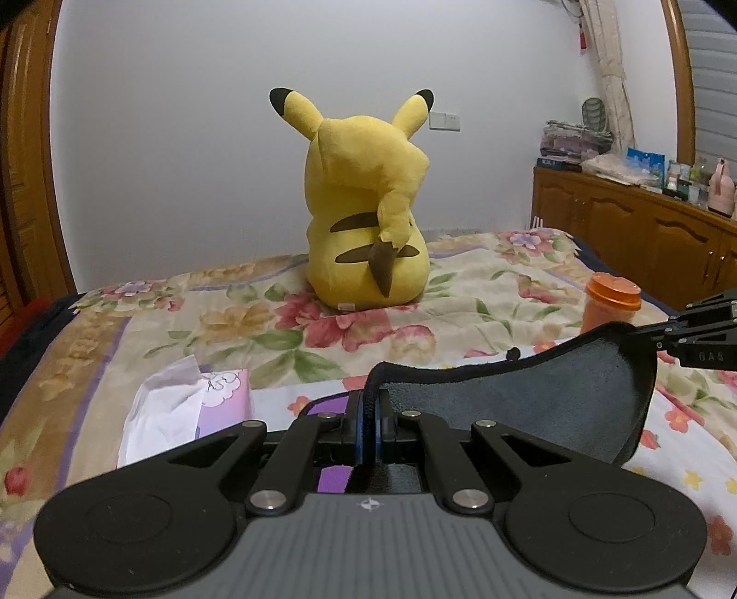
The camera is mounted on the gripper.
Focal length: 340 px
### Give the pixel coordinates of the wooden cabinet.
column 645, row 240

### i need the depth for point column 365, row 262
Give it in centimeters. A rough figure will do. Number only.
58

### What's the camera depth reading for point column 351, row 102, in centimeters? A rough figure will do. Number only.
133

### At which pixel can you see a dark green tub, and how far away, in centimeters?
No dark green tub visible

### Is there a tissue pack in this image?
Yes

